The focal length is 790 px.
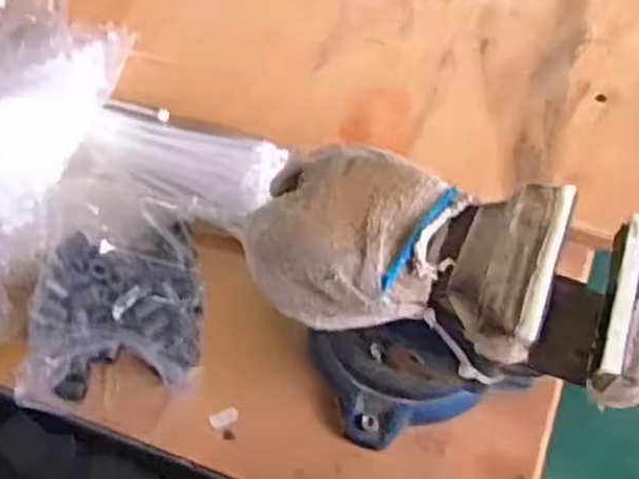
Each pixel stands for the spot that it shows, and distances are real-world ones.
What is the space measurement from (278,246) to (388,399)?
14.3 centimetres

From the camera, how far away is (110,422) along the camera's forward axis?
540 mm

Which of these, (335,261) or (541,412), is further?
(541,412)

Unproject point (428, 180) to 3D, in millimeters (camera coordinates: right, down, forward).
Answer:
(67, -36, 479)

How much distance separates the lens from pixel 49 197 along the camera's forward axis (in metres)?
0.59

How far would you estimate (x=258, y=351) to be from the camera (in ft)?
1.88

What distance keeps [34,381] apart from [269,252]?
190mm

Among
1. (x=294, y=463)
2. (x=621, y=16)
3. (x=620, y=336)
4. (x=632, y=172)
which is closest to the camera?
(x=620, y=336)

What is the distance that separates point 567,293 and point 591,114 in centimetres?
23.4

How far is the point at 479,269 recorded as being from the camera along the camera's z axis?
1.425 feet

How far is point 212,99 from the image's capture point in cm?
66.7

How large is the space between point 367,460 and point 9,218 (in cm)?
31.6

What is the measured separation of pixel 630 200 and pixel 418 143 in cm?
17.0

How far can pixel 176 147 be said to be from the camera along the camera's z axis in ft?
2.12

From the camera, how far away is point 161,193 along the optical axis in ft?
2.04

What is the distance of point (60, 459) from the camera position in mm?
525

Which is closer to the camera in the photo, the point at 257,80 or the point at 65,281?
the point at 65,281

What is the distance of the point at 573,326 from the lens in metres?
0.48

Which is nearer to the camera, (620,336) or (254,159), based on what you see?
(620,336)

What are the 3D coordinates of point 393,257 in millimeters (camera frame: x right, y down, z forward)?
(42, 10, 447)

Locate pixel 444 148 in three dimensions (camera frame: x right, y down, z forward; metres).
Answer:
(0.100, -0.073, 0.629)

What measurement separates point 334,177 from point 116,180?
216mm

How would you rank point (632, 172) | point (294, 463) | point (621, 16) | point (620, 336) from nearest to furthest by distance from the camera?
point (620, 336)
point (294, 463)
point (632, 172)
point (621, 16)
